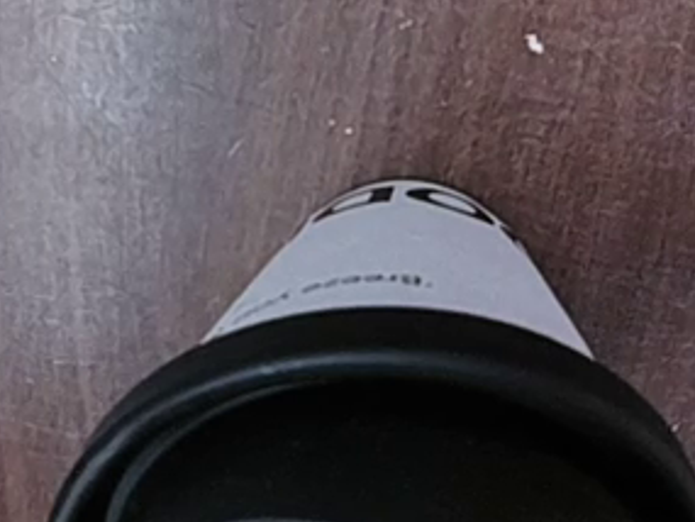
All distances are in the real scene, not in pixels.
As the crow flies, the spot at pixel column 449, row 323 to the spot at pixel column 398, row 86 is 11.4 cm.
Depth-wise, the spot at pixel column 69, row 284 exceeds the spot at pixel column 640, row 423 by 12.4 cm.
The actual distance between the spot at pixel column 154, row 464 and the spot at pixel column 52, row 84 is close to 13.2 cm.
Seen from the camera, of the spot at pixel column 398, row 86 and the spot at pixel column 449, row 323 the further one is the spot at pixel column 398, row 86.
Between the spot at pixel column 52, row 84 and the spot at pixel column 154, row 464, the one that lies farther from the camera is the spot at pixel column 52, row 84.
